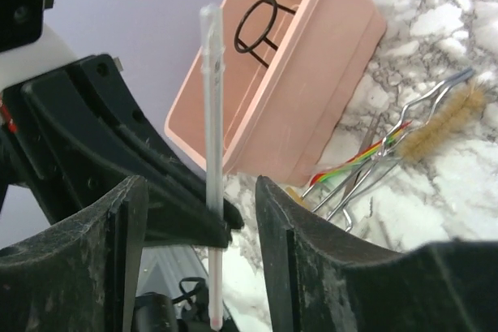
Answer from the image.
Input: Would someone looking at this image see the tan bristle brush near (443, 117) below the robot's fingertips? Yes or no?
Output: No.
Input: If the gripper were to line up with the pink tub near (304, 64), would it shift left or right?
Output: The side of the gripper that the pink tub near (304, 64) is on is the right.
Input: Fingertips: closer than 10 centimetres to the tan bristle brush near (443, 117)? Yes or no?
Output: no
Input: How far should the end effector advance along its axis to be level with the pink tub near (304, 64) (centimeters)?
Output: The forward distance from the fingertips along the gripper's axis to the pink tub near (304, 64) is 23.7 centimetres.
